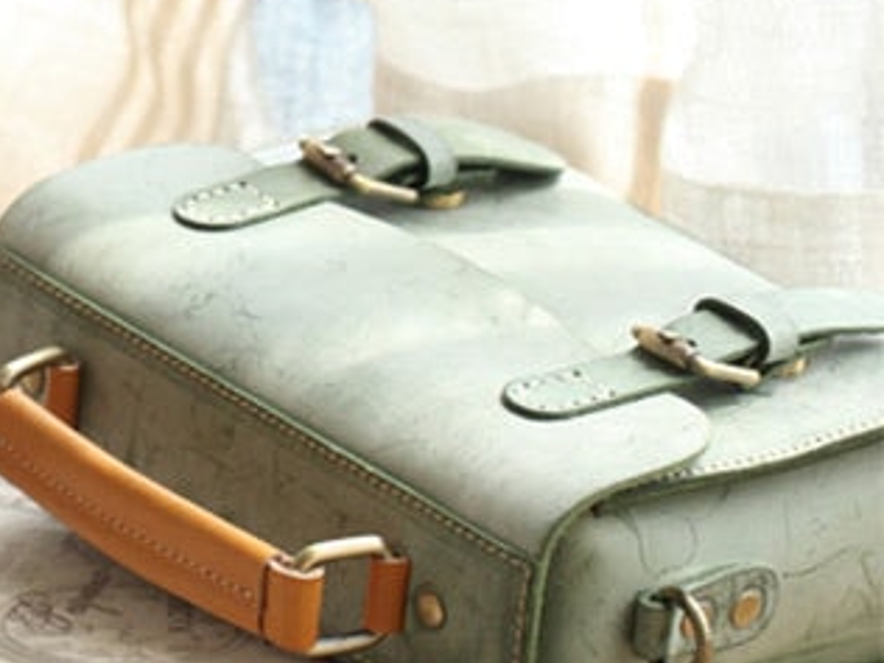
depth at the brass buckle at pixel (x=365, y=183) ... 1.5 metres
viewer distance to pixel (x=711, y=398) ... 1.4 metres
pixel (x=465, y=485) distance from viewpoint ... 1.4 metres
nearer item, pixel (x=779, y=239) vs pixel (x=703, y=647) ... pixel (x=703, y=647)
